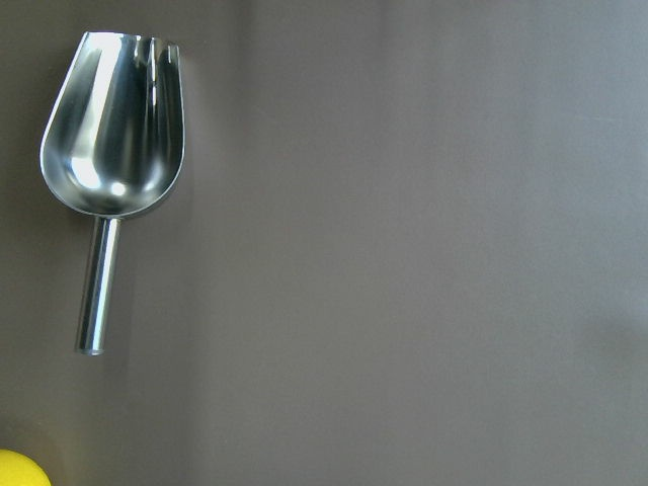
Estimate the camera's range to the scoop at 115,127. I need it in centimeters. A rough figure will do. It's roughly 35 centimeters from the lens.
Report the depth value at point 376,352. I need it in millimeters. 385 millimeters from the camera.
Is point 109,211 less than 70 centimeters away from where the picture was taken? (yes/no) yes
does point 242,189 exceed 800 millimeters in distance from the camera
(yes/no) no
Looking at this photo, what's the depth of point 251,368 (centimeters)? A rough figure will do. It's roughly 38 centimeters from the lens.
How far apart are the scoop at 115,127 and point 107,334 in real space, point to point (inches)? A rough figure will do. Roughly 6 inches.
